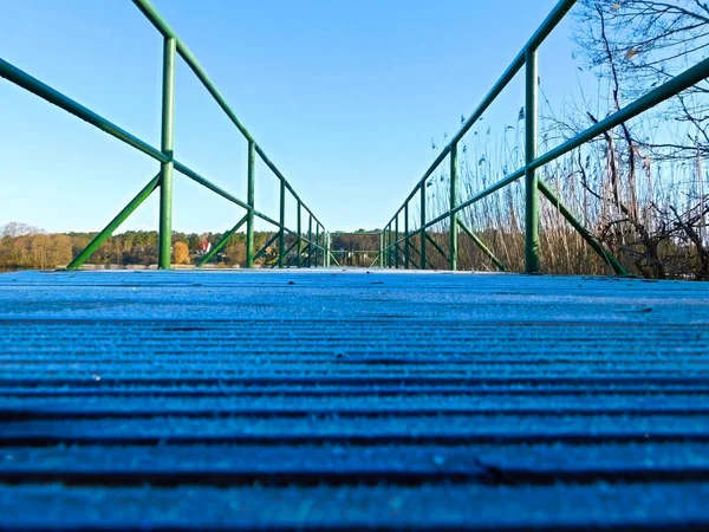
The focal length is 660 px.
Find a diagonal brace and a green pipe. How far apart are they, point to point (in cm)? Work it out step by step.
Diagonal brace: at (581, 229), depth: about 305.3 cm
Green pipe: at (169, 154), depth: about 300.3 cm
Offset in the image plane: about 192.0 cm
Depth offset = 305.3 - 300.3 = 5.0 cm
Distance = sqrt(offset in the image plane^2 + depth offset^2) = sqrt(192.0^2 + 5.0^2) = 192.1 cm
